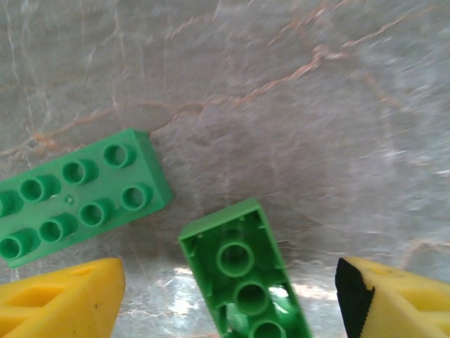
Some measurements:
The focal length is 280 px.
<question>Is it wrong to say that the studs-up green brick at 77,197 sits right of the upturned green brick at 242,274 from the camera's point of view? Answer in JSON.</question>
<answer>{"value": "yes"}</answer>
<question>If x-coordinates increased from the right edge toward the left edge, would the upturned green brick at 242,274 have a lower x-coordinate than the studs-up green brick at 77,197? Answer in JSON.</question>
<answer>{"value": "yes"}</answer>
